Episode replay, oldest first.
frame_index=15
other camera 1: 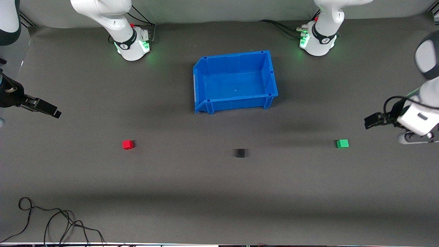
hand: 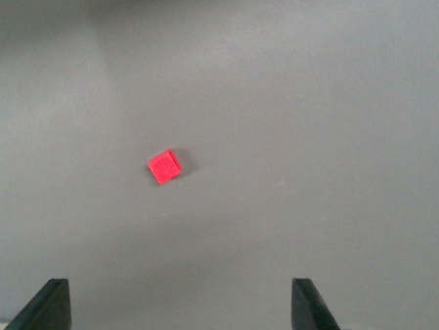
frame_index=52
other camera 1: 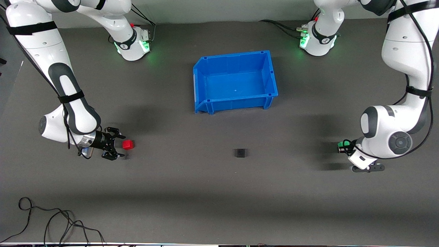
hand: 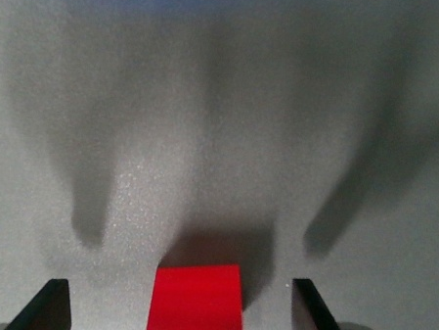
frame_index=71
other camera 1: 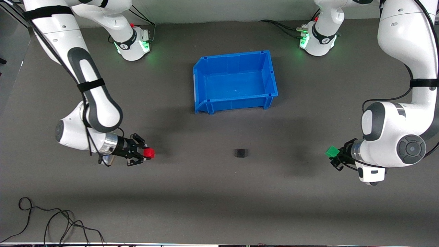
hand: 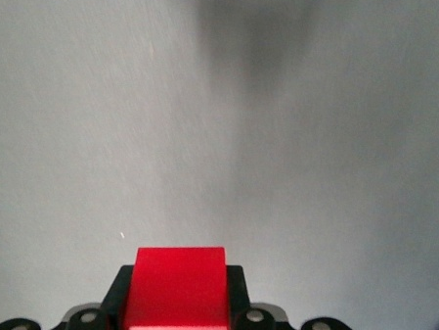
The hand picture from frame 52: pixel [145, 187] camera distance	13.8 cm
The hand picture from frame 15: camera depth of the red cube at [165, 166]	54.9 cm
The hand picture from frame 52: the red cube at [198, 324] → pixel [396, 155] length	9.0 cm
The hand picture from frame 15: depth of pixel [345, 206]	60.4 cm
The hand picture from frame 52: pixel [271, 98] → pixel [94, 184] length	7.1 cm
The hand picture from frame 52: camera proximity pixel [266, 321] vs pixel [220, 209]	pixel [220, 209]
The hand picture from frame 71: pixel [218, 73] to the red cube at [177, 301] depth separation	7.1 cm
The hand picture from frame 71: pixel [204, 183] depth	25.6 cm
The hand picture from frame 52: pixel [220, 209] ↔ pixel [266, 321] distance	7.4 cm
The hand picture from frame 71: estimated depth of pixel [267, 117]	22.3 cm
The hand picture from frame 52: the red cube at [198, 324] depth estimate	13.5 cm
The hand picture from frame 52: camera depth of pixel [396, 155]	13.0 cm
